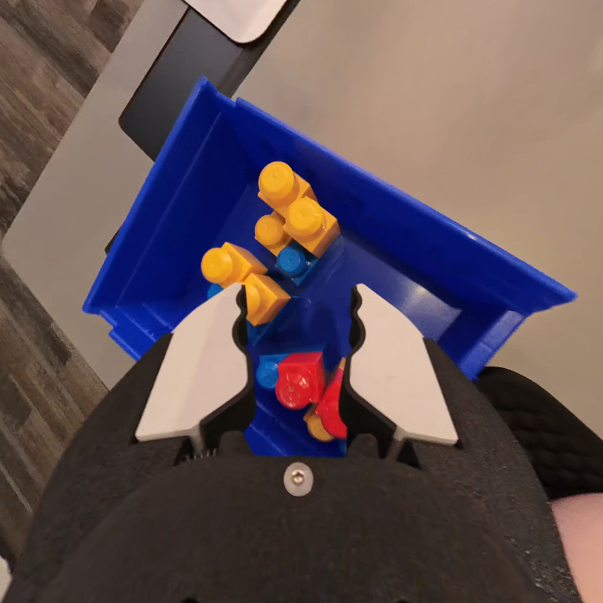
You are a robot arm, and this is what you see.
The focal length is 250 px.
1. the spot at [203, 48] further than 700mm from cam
No
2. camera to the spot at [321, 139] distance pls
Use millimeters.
267
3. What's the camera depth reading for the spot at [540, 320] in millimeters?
225
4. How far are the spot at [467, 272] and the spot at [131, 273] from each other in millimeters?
282
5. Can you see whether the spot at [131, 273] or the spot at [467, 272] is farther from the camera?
spot at [131, 273]
